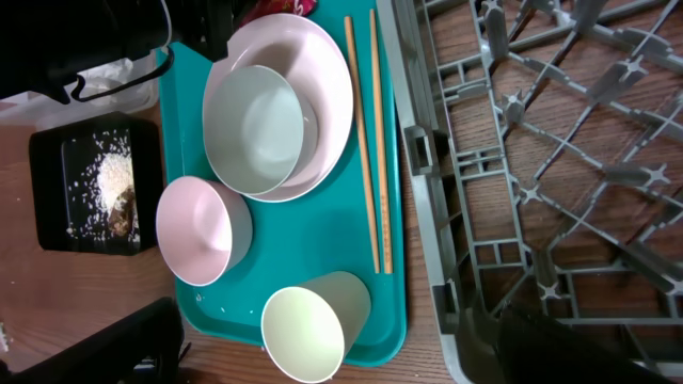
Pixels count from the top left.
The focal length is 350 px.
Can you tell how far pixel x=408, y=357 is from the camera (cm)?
roughly 32.1 centimeters
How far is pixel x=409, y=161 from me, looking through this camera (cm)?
roughly 20.7 centimeters
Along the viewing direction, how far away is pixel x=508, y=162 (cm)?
roughly 26.9 centimeters
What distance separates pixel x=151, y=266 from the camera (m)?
roughly 0.488 meters
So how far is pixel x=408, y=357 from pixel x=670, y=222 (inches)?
roughly 8.8 inches
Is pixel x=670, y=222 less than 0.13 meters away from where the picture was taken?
no
